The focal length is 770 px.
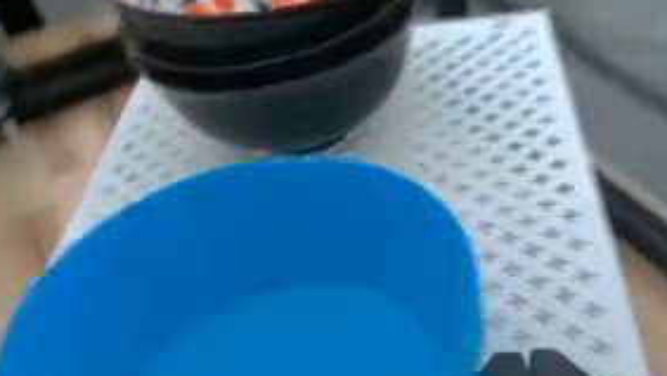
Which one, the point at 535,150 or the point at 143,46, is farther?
the point at 535,150

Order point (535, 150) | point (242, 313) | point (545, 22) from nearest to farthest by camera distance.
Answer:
point (242, 313) → point (535, 150) → point (545, 22)

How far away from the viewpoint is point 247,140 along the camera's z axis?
31.1cm

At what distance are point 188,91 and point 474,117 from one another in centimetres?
12.6

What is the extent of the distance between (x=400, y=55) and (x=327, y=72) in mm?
37

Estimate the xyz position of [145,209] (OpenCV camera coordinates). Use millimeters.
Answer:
(-54, 7, 236)

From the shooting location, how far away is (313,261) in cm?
24.6

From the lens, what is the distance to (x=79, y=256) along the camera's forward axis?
0.742 feet

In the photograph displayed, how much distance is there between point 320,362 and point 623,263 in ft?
0.902

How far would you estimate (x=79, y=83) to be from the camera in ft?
2.361

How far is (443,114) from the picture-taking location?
1.149 ft

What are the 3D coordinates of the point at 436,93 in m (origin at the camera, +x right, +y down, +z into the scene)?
(0.050, -0.045, 0.364)

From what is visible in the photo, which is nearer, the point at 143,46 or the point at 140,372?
the point at 140,372

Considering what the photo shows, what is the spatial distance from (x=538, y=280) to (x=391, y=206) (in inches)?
2.71

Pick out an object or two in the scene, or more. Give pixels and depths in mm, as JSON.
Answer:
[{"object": "blue bowl", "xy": [237, 348], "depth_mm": 234}]

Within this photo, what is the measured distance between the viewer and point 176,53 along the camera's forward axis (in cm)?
28.2

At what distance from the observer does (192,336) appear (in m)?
0.242

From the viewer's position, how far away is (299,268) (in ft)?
0.813
